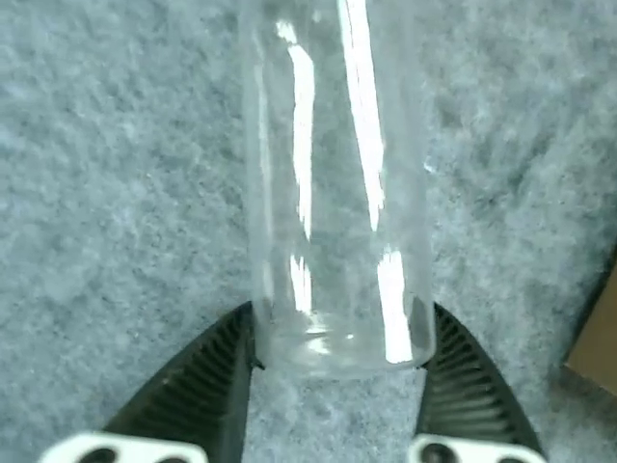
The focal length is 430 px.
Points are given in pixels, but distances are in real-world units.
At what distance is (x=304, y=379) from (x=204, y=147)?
7.4 centimetres

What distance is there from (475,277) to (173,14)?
11.6 centimetres

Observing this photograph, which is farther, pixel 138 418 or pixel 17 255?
pixel 17 255

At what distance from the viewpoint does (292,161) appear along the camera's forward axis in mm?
117

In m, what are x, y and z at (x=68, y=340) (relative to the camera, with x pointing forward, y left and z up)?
(0.118, 0.068, -0.029)

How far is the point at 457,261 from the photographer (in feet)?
0.451

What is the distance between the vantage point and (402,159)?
12.5 centimetres

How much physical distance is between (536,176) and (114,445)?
0.440ft

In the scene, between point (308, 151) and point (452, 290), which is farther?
point (452, 290)

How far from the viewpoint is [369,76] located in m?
0.120

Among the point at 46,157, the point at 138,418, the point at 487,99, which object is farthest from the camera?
the point at 487,99

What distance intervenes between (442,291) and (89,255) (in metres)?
0.104

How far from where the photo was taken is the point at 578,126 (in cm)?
14.1

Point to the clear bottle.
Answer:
[337, 193]

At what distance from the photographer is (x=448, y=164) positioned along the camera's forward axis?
13.4 centimetres

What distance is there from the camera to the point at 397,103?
0.126 meters

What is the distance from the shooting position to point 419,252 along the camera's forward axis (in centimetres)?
12.5

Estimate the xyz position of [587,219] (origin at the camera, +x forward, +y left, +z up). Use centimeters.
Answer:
(14.5, -8.9, 0.4)
